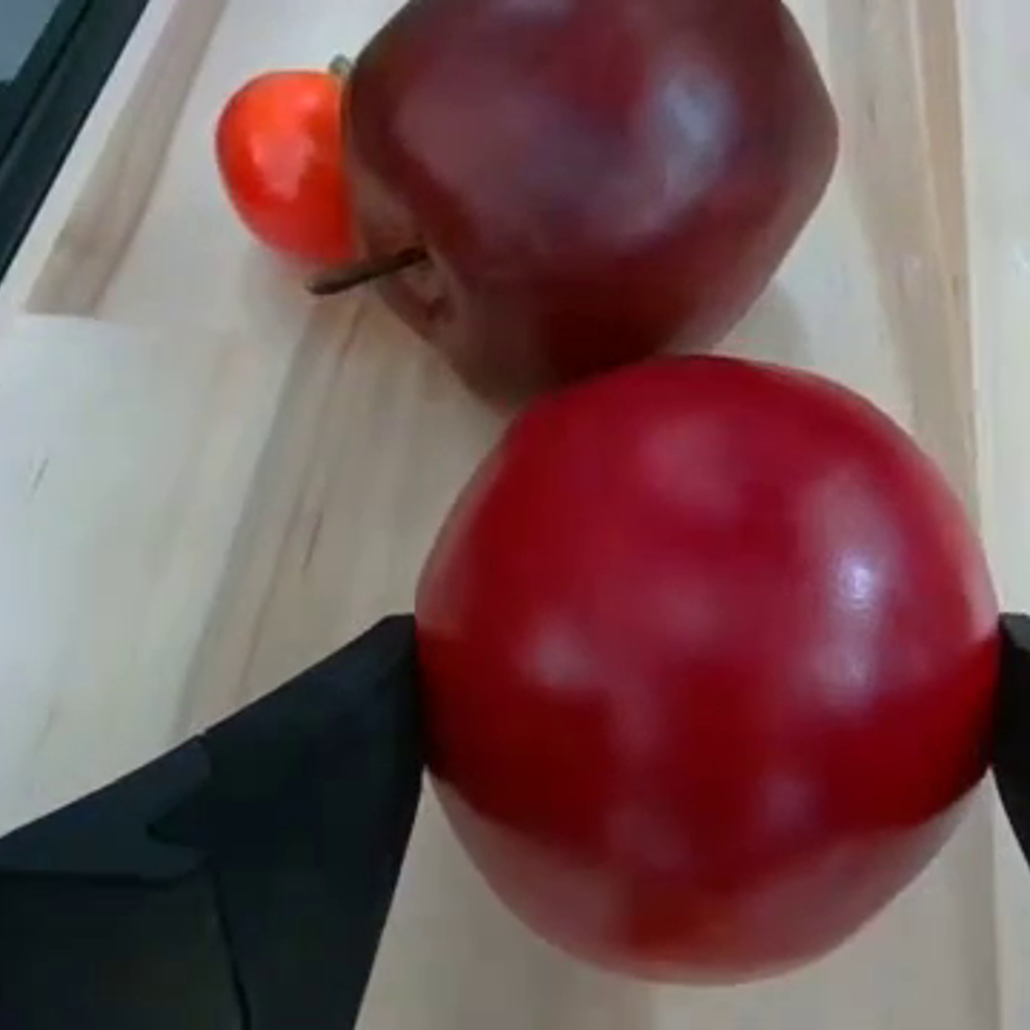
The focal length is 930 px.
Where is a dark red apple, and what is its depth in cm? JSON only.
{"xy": [590, 173], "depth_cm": 12.0}
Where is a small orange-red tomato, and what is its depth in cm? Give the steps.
Pixel: (278, 155)
Endpoints: (275, 72), (289, 257)
Size in pixels = sqrt((289 - 275)**2 + (257 - 72)**2) = 186 px
Actual size ~ 3.1 cm
Distance from the camera = focal length * actual size / size in pixels = 930 * 3.1 / 186 = 15.5 cm
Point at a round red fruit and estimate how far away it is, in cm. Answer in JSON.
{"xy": [702, 659], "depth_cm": 8.2}
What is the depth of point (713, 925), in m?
0.085
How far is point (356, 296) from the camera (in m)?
0.177
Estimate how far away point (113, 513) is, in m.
0.157
